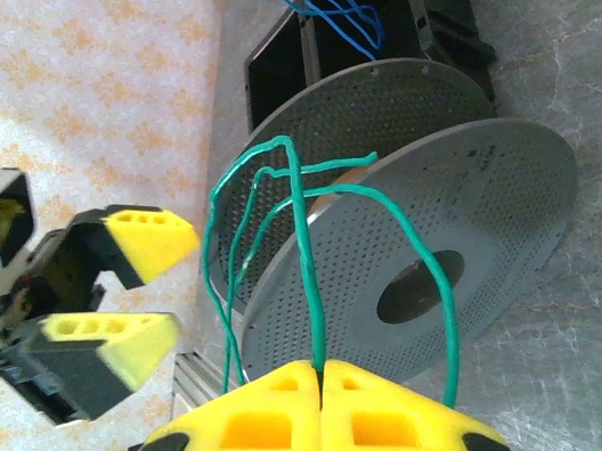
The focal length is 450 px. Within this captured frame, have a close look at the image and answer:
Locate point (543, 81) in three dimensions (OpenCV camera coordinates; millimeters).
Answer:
(161, -96, 283)

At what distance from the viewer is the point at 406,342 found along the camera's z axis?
0.24 meters

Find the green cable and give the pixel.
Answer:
[297, 207]

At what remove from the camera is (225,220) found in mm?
240

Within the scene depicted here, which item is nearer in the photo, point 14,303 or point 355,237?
point 355,237

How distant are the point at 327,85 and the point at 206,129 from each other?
2.272 ft

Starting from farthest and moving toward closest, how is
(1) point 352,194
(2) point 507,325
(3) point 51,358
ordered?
(2) point 507,325, (3) point 51,358, (1) point 352,194

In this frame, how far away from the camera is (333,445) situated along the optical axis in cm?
6.2

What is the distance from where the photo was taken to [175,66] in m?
0.81

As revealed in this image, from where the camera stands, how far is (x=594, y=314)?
25.1 centimetres

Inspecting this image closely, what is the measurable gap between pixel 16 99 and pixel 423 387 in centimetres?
70.8

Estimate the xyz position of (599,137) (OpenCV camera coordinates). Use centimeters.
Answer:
(17.7, -5.3, 25.3)

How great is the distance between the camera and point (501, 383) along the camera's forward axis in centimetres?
29.9

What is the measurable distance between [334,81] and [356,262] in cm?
8.3

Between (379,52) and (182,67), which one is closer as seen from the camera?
(379,52)

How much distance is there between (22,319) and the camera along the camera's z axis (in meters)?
0.26

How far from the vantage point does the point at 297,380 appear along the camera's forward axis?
8.2 centimetres

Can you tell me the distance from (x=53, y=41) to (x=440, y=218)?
0.75 m
